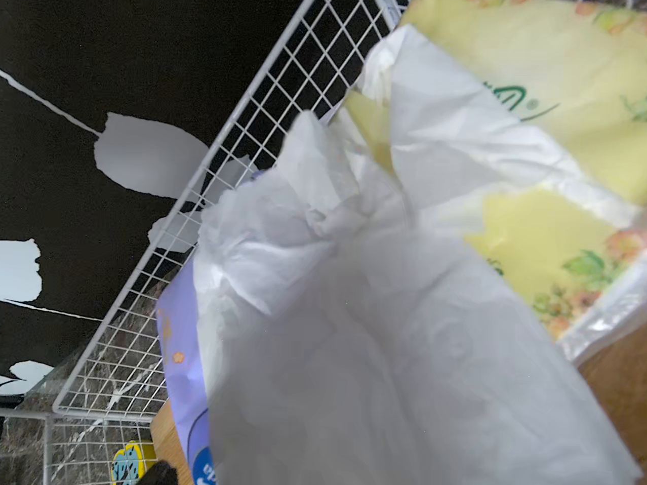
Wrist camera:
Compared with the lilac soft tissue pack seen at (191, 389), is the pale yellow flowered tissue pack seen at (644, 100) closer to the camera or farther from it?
closer
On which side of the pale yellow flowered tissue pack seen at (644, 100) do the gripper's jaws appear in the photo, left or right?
left
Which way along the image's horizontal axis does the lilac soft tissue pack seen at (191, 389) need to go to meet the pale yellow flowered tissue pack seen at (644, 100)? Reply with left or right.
right
